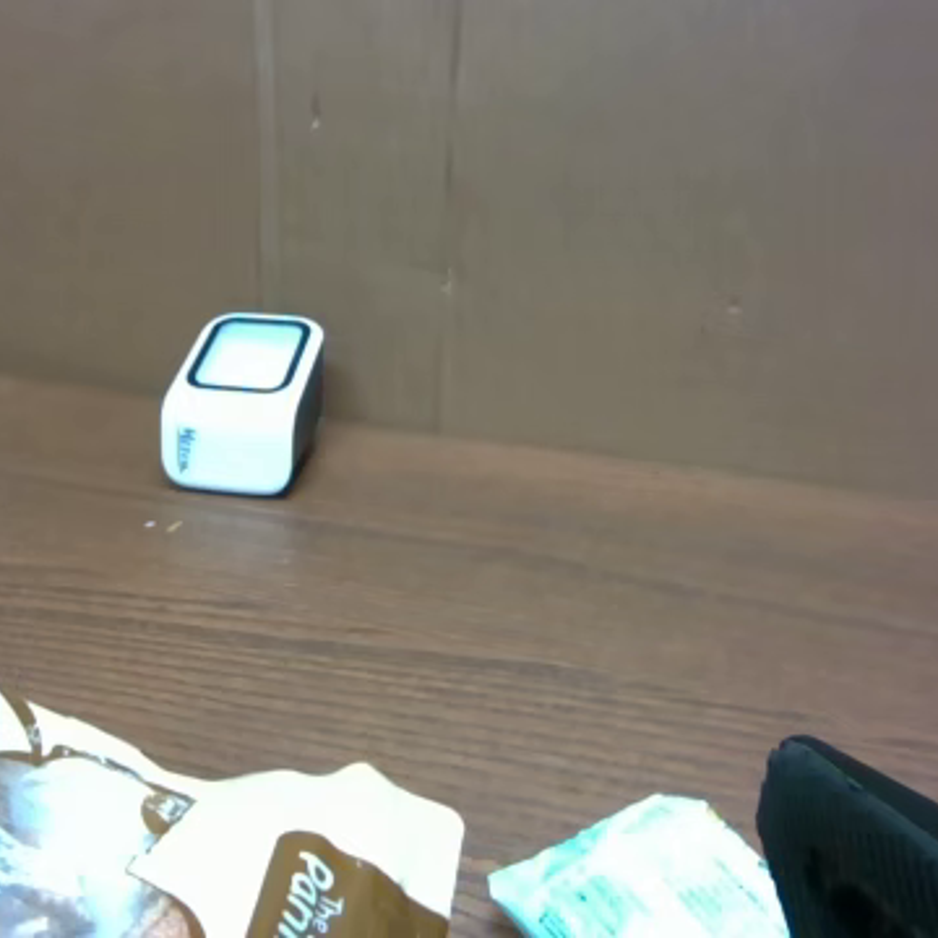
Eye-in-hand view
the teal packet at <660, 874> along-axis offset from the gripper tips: 0.114 m
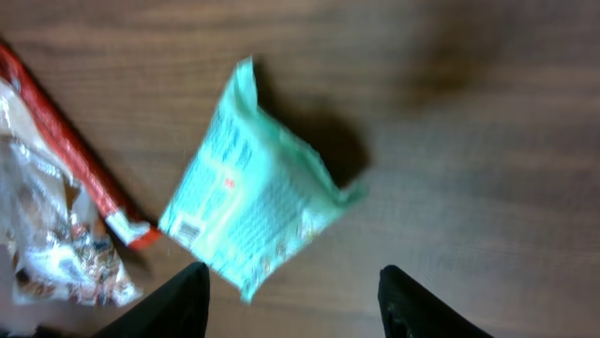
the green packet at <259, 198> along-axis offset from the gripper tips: 0.048 m
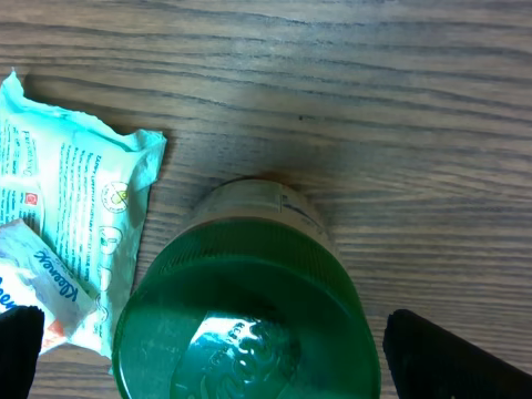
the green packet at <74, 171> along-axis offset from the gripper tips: 0.059 m
